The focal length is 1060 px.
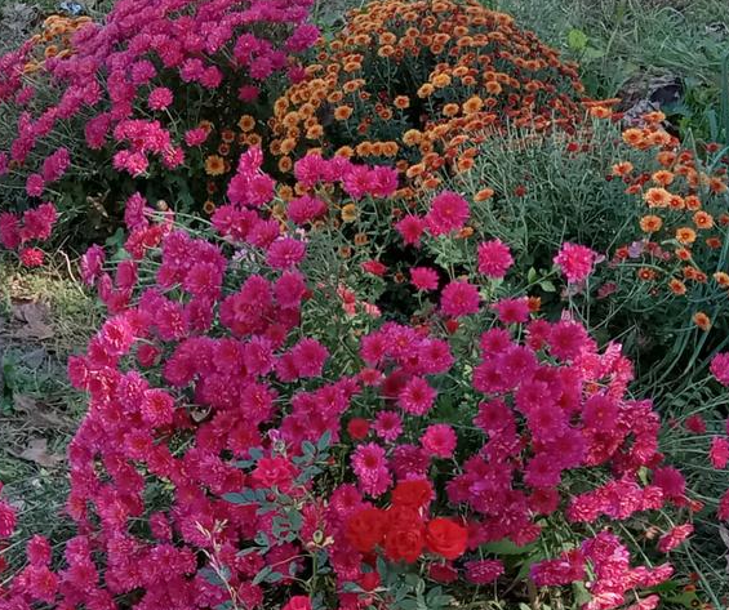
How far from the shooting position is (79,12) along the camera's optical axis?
207 inches

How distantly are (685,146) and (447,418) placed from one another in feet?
4.99

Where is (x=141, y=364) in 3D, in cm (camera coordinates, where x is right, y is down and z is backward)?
(-45, 12, -215)

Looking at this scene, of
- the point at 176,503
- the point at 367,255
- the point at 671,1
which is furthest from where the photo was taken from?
the point at 671,1

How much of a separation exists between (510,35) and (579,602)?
79.2 inches

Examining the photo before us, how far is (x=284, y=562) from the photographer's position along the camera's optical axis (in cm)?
186

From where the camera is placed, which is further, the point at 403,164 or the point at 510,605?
the point at 403,164

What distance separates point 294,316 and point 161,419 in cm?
31

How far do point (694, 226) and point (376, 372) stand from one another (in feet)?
3.81

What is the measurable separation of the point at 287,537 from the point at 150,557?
0.30 m

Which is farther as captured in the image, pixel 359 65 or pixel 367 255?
pixel 359 65

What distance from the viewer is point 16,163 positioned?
12.0 feet

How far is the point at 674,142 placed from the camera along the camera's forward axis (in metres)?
2.86

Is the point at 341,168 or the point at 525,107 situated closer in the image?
the point at 341,168

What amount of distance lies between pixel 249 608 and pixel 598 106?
1.70 metres

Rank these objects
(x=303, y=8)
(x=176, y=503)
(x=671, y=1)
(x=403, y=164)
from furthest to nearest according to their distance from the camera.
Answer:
(x=671, y=1) > (x=303, y=8) > (x=403, y=164) > (x=176, y=503)

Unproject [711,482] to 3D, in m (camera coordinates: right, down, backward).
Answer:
(0.81, 0.42, -2.44)

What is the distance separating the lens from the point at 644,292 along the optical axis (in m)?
2.58

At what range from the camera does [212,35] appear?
130 inches

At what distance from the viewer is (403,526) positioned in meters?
1.68

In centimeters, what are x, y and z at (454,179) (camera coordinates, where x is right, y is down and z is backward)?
(26, -36, -300)

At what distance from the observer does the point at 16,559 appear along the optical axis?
236 centimetres

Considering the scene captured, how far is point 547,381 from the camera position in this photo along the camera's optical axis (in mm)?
1887
